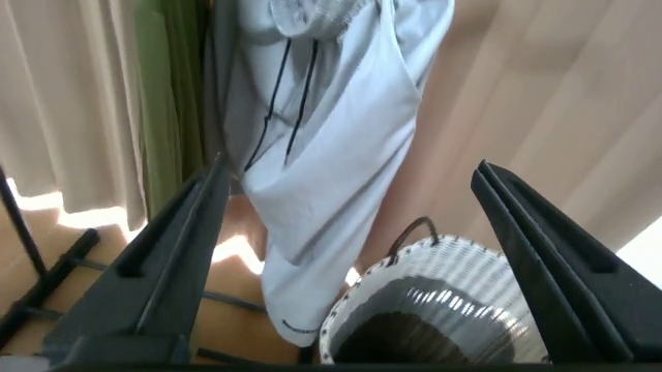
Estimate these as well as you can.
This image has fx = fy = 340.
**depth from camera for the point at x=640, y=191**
approx. 32.1 in

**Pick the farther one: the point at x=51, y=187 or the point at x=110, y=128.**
the point at x=51, y=187

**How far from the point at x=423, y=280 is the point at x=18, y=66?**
approx. 44.5 in

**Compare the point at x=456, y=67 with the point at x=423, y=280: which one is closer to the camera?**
the point at x=456, y=67

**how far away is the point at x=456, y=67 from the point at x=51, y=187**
approx. 47.9 in

